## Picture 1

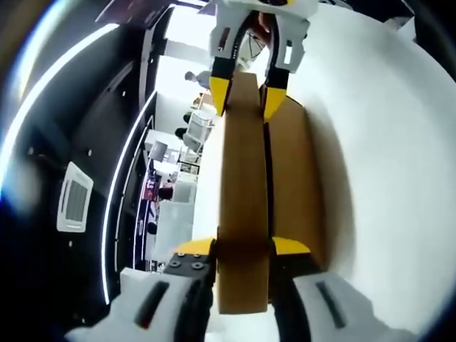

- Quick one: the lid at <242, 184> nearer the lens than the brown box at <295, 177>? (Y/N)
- Y
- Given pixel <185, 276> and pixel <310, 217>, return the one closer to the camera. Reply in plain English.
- Pixel <185, 276>, it seems.
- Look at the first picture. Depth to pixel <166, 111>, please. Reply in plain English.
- Looks like 5.397 meters.
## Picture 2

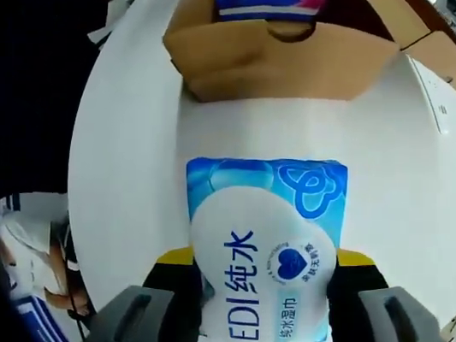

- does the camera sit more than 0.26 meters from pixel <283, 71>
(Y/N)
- N
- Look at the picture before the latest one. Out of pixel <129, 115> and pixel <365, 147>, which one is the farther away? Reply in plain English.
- Pixel <129, 115>, I'd say.
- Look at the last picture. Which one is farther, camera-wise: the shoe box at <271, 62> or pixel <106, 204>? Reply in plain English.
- Pixel <106, 204> is the farther one.
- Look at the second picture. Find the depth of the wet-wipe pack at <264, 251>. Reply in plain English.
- Estimated at 0.070 meters.
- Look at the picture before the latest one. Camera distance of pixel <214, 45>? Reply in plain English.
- Roughly 0.121 meters from the viewpoint.
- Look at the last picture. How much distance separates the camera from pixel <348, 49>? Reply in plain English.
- It's 0.078 meters away.
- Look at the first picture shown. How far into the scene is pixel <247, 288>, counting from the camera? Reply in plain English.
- The camera is 0.102 meters from pixel <247, 288>.
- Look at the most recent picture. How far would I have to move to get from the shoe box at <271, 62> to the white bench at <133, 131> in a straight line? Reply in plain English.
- My estimate is 0.165 meters.
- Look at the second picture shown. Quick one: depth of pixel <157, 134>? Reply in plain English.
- Roughly 0.182 meters from the viewpoint.
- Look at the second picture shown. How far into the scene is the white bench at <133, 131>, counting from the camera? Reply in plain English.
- Its depth is about 0.190 meters.
